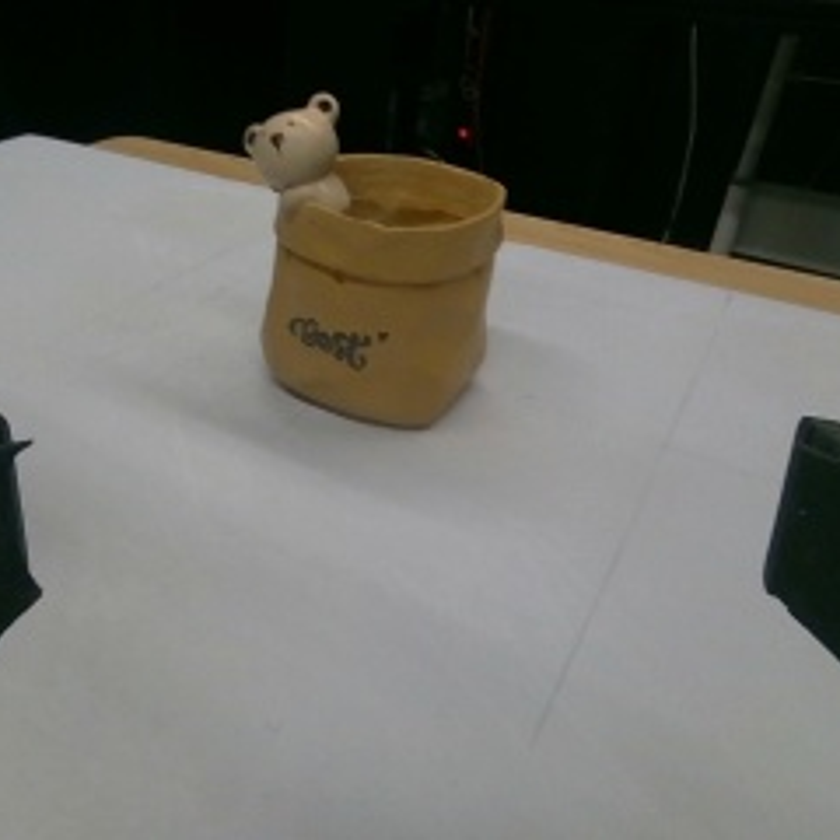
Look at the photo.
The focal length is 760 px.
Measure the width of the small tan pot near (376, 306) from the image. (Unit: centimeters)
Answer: Around 7.3 cm.
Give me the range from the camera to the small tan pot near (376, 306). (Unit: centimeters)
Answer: Around 24.6 cm.
